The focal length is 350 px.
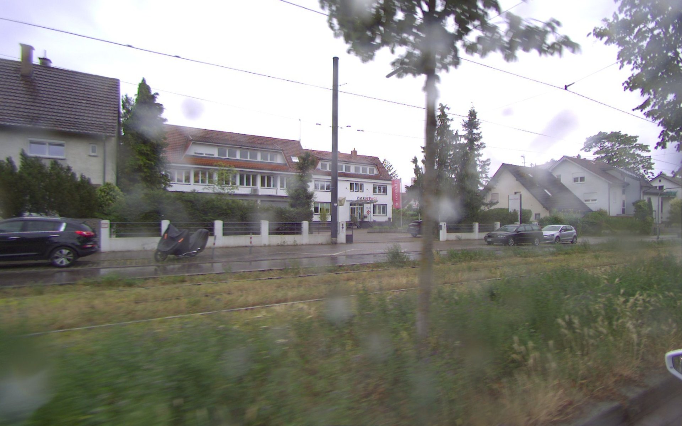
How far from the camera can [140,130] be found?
25261 millimetres

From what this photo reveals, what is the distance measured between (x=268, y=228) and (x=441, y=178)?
50.6 feet

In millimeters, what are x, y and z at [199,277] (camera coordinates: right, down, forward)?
(-3746, 1542, 9104)

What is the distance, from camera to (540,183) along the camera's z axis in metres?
46.8

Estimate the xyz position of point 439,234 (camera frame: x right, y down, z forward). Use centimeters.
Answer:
(741, 137, 2698)

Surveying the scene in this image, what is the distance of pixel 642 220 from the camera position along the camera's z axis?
4389cm

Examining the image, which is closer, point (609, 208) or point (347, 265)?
point (347, 265)

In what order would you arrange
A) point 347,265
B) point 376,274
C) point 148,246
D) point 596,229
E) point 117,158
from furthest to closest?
1. point 596,229
2. point 117,158
3. point 148,246
4. point 347,265
5. point 376,274

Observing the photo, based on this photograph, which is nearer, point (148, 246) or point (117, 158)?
point (148, 246)

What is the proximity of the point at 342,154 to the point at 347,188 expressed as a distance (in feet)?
21.5

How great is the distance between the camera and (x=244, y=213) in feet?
65.1

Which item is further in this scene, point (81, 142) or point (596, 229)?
point (596, 229)

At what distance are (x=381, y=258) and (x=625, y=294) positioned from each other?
822 cm

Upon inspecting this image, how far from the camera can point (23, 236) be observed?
11.4 m

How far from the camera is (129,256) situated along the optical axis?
47.6ft

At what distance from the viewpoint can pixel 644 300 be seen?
435cm

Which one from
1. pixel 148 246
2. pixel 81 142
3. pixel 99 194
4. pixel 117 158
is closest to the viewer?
pixel 148 246

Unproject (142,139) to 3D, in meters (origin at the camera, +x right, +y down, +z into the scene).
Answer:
(-14.93, -5.41, 25.96)

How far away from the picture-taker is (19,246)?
1124cm

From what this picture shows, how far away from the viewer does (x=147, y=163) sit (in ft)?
82.1

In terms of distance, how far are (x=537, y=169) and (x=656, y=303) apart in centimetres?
5220

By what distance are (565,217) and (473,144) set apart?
14.7 m

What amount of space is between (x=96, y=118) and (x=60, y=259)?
12363 millimetres
